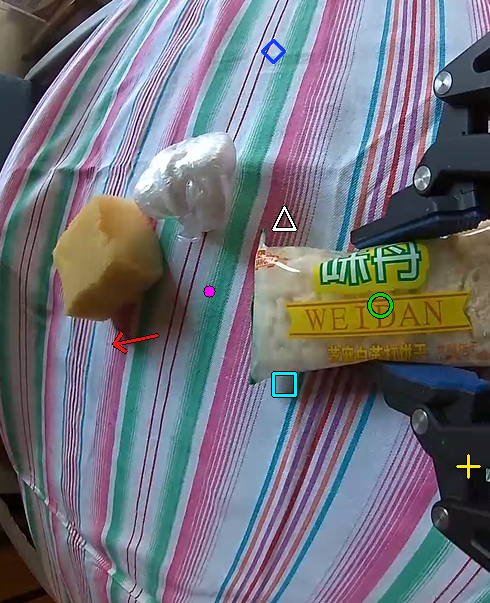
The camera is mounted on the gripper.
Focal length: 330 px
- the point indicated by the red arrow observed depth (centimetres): 20
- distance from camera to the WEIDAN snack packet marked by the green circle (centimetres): 9
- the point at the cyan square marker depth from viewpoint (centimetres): 14
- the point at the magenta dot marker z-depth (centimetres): 16
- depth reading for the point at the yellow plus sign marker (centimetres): 5
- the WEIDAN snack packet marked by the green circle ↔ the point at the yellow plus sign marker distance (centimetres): 5
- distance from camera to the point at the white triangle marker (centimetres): 14
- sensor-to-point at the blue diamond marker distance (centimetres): 15
